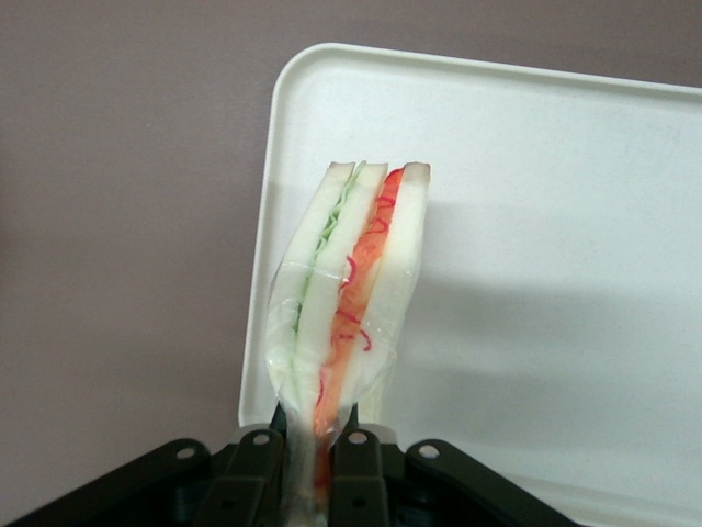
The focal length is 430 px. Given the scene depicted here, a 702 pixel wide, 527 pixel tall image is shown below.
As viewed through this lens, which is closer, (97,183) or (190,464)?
(190,464)

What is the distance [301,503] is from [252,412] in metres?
0.183

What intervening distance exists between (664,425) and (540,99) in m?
0.215

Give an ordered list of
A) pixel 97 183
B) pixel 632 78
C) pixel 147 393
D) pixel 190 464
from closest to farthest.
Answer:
pixel 190 464 → pixel 632 78 → pixel 97 183 → pixel 147 393

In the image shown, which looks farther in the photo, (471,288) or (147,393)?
(147,393)

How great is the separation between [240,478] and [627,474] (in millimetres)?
282

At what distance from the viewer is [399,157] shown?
255 millimetres

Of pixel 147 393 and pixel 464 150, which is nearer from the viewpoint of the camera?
pixel 464 150

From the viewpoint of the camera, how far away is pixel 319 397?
12.5cm

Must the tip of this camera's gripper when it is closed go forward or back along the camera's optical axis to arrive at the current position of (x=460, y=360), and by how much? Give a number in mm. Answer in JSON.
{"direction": "forward", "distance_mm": 107}

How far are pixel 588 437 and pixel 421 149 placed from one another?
21.1 cm

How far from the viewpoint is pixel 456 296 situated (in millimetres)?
265

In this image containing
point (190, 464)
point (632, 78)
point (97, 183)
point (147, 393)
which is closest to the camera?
point (190, 464)

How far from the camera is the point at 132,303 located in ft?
0.952

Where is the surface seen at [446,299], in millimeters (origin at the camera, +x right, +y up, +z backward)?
(58, -19, -266)

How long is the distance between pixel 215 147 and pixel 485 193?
16.9cm

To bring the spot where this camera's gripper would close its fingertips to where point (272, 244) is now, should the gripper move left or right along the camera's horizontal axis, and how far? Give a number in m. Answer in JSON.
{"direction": "left", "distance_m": 0.040}

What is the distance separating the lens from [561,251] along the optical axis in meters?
0.255

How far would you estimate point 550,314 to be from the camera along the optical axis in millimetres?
261

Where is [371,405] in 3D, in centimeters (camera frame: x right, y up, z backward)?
(0.5, -4.3, -13.5)

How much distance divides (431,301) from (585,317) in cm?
9.4

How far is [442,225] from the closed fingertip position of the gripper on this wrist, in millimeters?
140

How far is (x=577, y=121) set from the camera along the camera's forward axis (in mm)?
243

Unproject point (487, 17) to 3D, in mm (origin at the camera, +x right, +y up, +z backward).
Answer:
(76, 143, -240)

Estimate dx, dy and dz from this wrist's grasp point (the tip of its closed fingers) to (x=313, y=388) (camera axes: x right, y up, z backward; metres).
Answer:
(0.000, 0.017, 0.037)

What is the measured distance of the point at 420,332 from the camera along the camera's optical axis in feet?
0.887

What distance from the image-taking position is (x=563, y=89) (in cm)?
24.1
